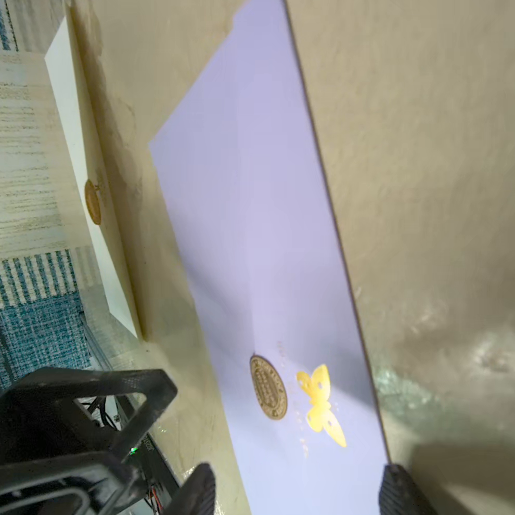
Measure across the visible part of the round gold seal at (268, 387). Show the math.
Actual size ≈ 2.6 cm
Edges: (258, 356), (279, 419)
Apparent size = sqrt((279 - 258)^2 + (419 - 356)^2) = 66 px
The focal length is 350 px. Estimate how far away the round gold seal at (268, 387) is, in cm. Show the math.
Distance from the camera = focal length * actual size / apparent size = 350 * 2.6 / 66 = 13.8 cm
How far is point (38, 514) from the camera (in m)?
0.136
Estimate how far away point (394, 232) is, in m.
0.081
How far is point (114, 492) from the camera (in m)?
0.127
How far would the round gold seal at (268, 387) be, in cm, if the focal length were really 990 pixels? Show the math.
Distance from the camera = focal length * actual size / apparent size = 990 * 2.6 / 66 = 39.0 cm
